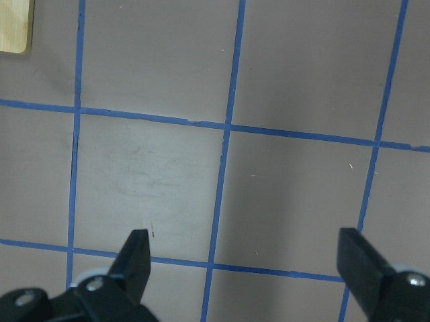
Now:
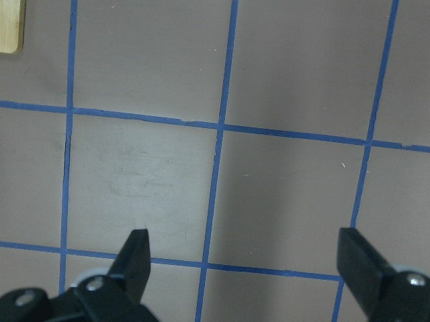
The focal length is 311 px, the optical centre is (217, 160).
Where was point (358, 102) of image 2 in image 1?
[366, 103]
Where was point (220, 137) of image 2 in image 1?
[227, 138]
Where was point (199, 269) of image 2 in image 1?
[204, 269]
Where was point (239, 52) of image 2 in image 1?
[246, 52]
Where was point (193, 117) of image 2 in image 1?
[200, 117]
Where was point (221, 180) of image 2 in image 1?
[227, 181]
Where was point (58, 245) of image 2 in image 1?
[65, 244]
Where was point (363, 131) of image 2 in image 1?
[371, 131]
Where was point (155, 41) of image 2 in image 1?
[162, 41]
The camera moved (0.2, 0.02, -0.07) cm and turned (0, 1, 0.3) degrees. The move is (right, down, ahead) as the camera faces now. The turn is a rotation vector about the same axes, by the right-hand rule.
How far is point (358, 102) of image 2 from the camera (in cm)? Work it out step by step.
Same point in image 1: (366, 103)
Lens distortion: small
With the camera's turn undone = (366, 103) rotated by (0, -1, -0.3) degrees = (359, 103)
Disparity in x = 359 - 358 = 1 px, too small to triangulate
Depth by eye ≈ 50.4 cm
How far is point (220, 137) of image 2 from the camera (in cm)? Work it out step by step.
Same point in image 1: (227, 138)
Lens distortion: small
With the camera's turn undone = (227, 138) rotated by (0, -1, -0.3) degrees = (221, 138)
Disparity in x = 221 - 220 = 1 px, too small to triangulate
Depth by eye ≈ 49.5 cm
